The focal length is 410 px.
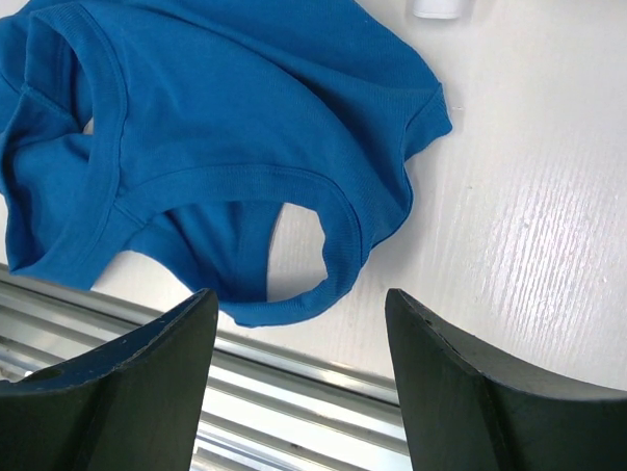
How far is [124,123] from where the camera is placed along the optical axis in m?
0.28

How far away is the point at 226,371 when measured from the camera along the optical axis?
0.31 m

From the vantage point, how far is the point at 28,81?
0.919ft

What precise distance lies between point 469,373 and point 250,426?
0.27 meters

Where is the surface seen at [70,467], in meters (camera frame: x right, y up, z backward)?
(-0.037, -0.035, -0.060)

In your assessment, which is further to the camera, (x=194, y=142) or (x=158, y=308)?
(x=158, y=308)

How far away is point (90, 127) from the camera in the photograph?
0.32 metres

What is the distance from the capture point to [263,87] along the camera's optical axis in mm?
243

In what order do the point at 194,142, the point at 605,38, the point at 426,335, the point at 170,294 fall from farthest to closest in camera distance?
1. the point at 170,294
2. the point at 194,142
3. the point at 605,38
4. the point at 426,335

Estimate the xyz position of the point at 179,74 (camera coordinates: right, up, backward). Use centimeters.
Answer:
(-8.6, 10.4, -26.2)

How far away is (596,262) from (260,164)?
20.7cm

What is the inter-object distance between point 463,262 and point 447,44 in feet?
0.42

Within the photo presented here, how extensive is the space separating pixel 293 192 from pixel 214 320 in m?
0.14

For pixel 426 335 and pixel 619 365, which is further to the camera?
pixel 619 365

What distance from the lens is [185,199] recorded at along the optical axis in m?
0.28

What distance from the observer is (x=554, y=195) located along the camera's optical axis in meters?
0.23

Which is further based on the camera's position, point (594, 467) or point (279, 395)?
point (279, 395)

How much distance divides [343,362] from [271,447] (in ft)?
0.30

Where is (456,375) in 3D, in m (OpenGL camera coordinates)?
(0.028, -0.028, -0.080)

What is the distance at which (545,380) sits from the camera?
0.235 ft

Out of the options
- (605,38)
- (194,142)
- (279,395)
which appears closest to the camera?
(605,38)

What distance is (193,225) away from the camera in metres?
0.29

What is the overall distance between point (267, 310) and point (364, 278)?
6.7 cm
